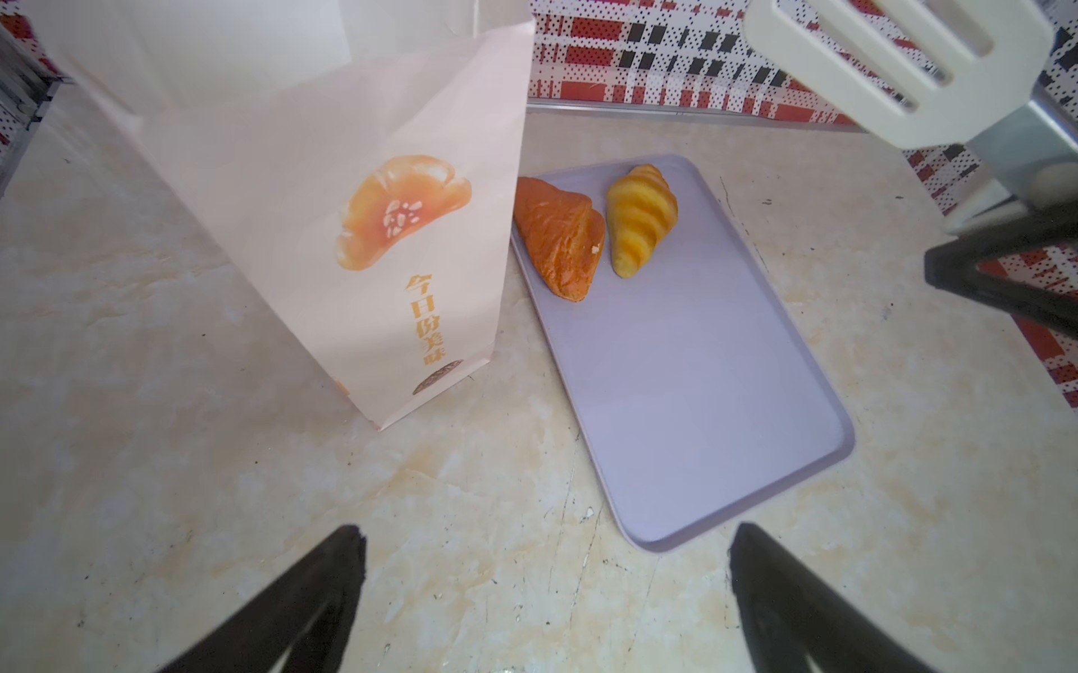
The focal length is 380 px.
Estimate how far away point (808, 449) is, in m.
0.368
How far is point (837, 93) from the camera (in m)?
0.144
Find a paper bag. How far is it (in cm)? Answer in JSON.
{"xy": [327, 122], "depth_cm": 10.5}
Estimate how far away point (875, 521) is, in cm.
35.5
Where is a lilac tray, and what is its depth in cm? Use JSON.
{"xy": [713, 416], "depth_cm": 36.5}
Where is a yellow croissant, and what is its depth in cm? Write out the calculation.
Position in the image: (642, 202)
Endpoints: (636, 167), (648, 261)
Apparent size = √((648 - 636)² + (261 - 167)²) = 95 px
Real size ≈ 10.2 cm
Depth = focal length × real size / apparent size = 380 × 10.2 / 95 = 40.8 cm
